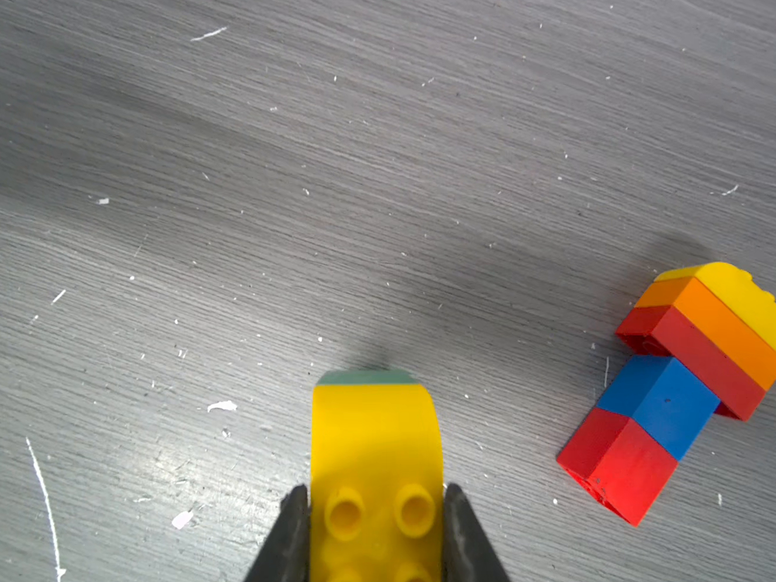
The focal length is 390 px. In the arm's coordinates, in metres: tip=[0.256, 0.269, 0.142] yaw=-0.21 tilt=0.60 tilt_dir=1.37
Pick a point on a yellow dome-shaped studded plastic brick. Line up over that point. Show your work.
Yellow dome-shaped studded plastic brick: at (372, 430)
Going straight down, the gripper lands at: (384, 504)
Error right in the picture: about -0.002 m
Error up in the picture: about 0.016 m
Picture right, in the arm's axes = (cos(yaw), sin(yaw)) = (cos(-0.21), sin(-0.21)) = (0.978, -0.208)
Picture up, in the arm's axes = (-sin(yaw), cos(yaw)) = (0.208, 0.978)
Move = error right * picture right + error up * picture up = -0.002 * (0.978, -0.208) + 0.016 * (0.208, 0.978) = (0.001, 0.016) m
Target = tip + move = (0.256, 0.269) + (0.001, 0.016) = (0.257, 0.285) m
Length of the move = sqrt(0.001^2 + 0.016^2) = 0.016 m
Lined up already (within 0.02 m)? 0.016 < 0.02, so yes
